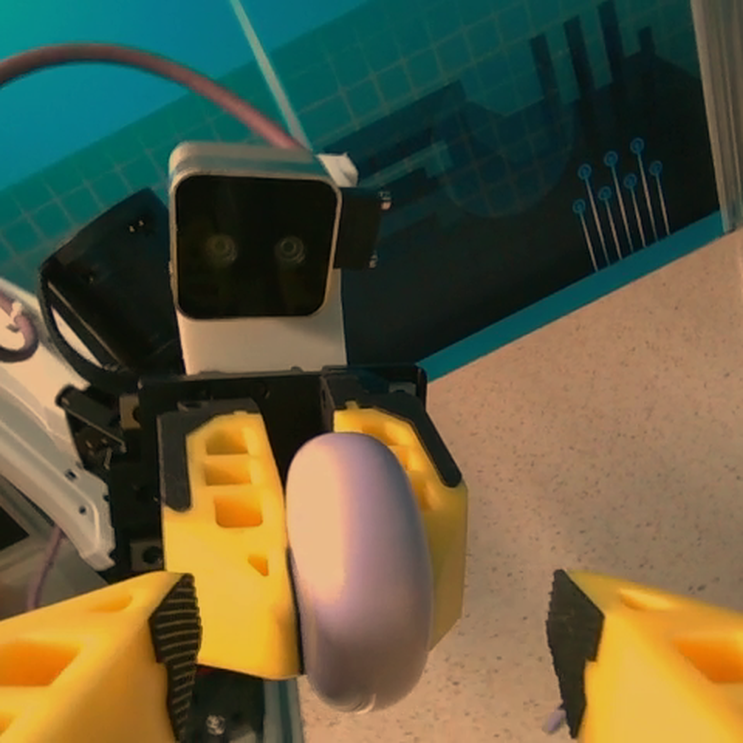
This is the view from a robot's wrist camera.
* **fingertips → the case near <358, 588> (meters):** 0.003
